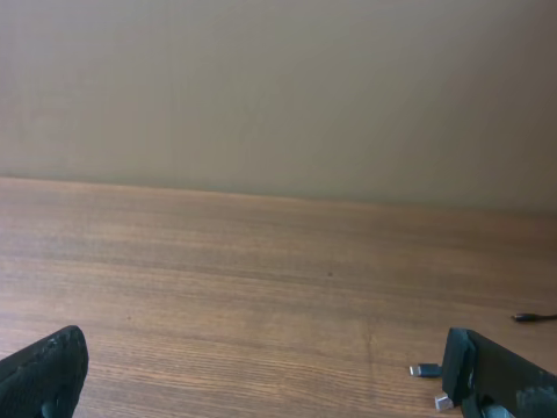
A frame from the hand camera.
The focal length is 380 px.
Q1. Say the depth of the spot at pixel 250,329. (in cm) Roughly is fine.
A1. 35 centimeters

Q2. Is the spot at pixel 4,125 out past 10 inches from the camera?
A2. yes

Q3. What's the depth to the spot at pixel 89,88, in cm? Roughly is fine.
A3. 59 centimeters

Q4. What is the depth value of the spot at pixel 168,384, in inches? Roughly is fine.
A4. 12 inches

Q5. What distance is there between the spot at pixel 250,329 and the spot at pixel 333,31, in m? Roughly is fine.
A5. 0.41 meters

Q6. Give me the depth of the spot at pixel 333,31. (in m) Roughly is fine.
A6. 0.53 meters

